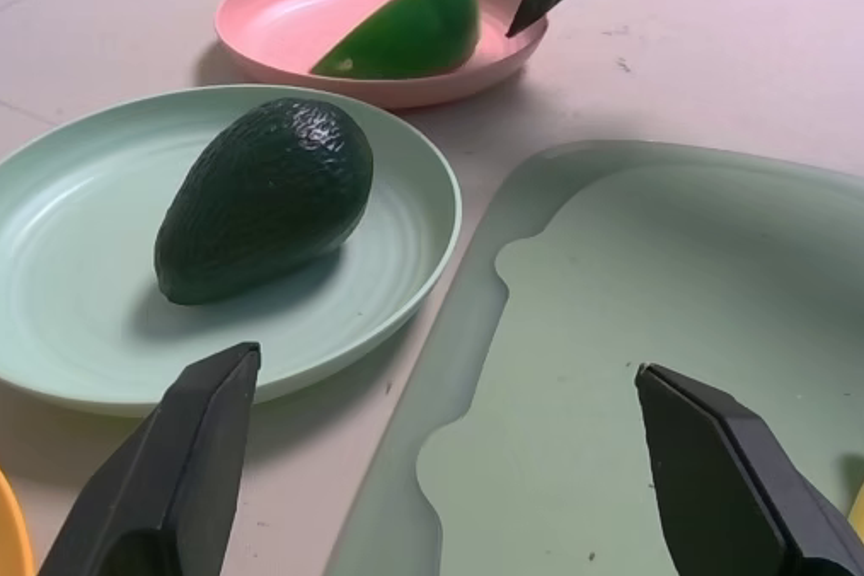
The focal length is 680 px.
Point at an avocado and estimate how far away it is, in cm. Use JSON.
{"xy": [275, 193], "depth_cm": 22.7}
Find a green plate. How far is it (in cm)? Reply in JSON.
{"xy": [43, 295], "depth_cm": 25.5}
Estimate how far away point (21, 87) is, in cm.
38.4
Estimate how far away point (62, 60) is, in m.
0.41
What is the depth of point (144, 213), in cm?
28.8
